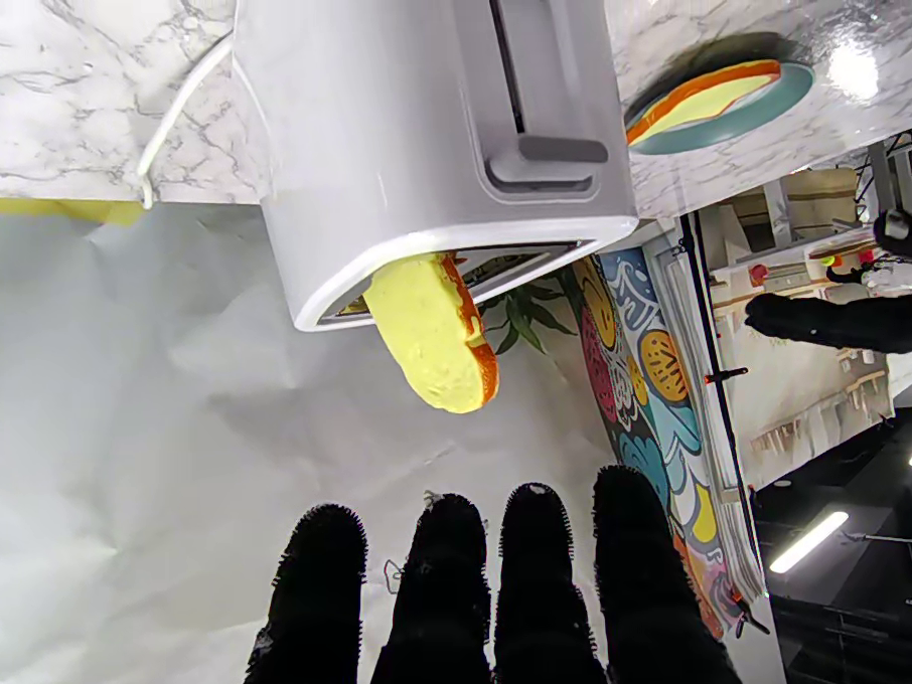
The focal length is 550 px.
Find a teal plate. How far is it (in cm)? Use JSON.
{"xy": [764, 104], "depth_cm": 55.1}
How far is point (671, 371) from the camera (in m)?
1.400
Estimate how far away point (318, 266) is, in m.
0.249
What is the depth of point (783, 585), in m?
3.689
